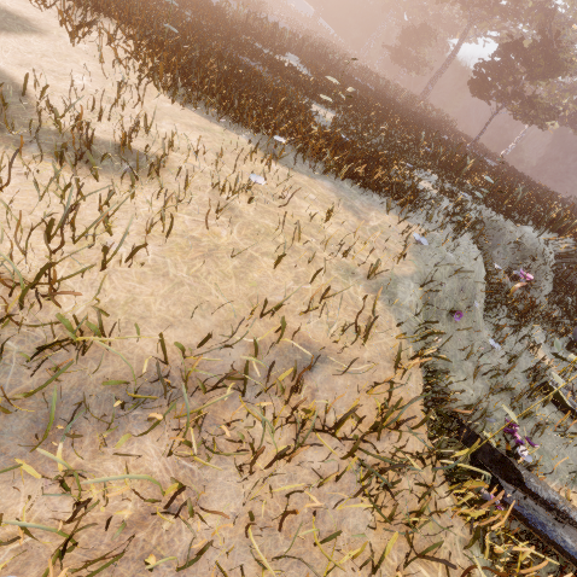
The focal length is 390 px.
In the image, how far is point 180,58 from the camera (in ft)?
24.1

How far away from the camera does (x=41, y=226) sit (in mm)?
3319

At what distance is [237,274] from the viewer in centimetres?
368

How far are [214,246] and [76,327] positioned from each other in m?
1.59

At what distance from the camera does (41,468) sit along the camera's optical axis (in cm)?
233

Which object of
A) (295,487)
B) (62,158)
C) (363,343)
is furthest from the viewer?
(62,158)

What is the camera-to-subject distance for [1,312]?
2598mm

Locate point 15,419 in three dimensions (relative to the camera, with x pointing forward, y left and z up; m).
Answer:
(2.33, 1.49, -0.71)

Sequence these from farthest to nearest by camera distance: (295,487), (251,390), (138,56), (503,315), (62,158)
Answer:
1. (503,315)
2. (138,56)
3. (62,158)
4. (251,390)
5. (295,487)

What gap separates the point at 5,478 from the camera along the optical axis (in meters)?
2.25

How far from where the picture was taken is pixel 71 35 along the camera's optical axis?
6.27 metres

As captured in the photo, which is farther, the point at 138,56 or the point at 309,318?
the point at 138,56

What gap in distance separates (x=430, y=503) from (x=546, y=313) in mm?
8220

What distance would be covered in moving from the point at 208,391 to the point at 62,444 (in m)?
0.83

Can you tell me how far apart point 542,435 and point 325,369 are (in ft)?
13.5

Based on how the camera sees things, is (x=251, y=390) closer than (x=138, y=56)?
Yes

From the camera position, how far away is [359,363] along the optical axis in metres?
3.50

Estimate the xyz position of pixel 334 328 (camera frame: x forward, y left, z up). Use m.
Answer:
(3.68, -0.46, -0.38)

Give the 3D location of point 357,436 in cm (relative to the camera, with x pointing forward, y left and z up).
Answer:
(276, -50, -103)

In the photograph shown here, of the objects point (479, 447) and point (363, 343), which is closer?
point (363, 343)

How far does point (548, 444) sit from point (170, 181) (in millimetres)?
6081

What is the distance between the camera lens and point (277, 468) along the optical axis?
8.73 ft

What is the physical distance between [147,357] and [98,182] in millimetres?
2248
